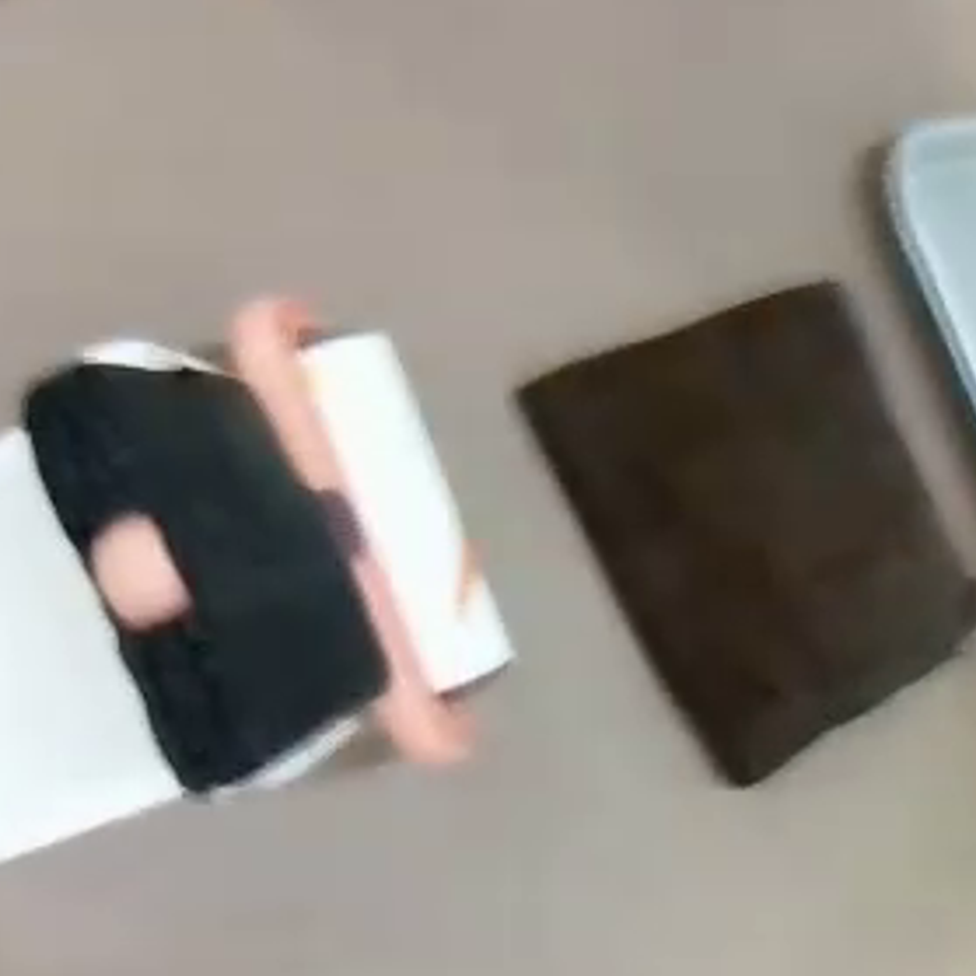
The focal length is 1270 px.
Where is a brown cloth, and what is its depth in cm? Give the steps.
Position in the image: (732, 467)
Opposite edges: (674, 334), (863, 712)
Size in the image = √((863 − 674)² + (712 − 334)²) = 423 px
Actual size ≈ 16.1 cm
Depth = focal length × actual size / size in the image = 1270 × 16.1 / 423 = 48.3 cm
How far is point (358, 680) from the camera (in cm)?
27.7
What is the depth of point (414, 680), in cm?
33.4
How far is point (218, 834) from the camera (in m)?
0.368
